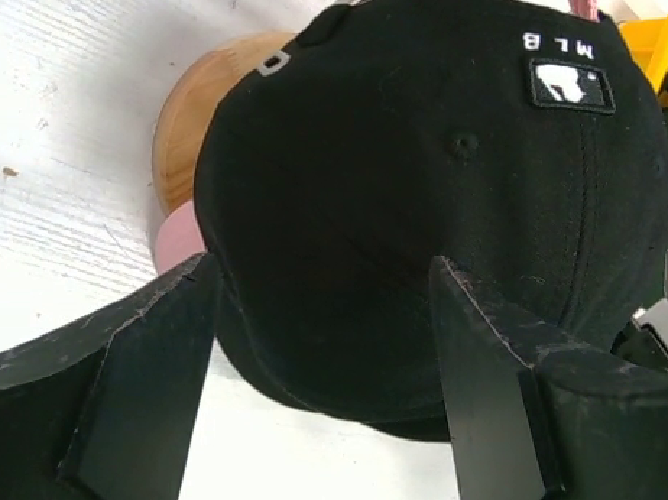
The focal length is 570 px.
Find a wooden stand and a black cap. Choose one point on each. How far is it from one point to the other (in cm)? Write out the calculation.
Wooden stand: at (211, 77), depth: about 31.4 cm
Black cap: at (480, 130), depth: about 15.5 cm
Gap in the image plane: about 12.1 cm
Depth gap = 31.4 - 15.5 = 15.9 cm
Distance = sqrt(gap in the image plane^2 + depth gap^2) = sqrt(12.1^2 + 15.9^2) = 20.0 cm
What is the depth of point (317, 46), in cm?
18.4
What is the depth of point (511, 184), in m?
0.15
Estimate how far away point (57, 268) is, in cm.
31.1
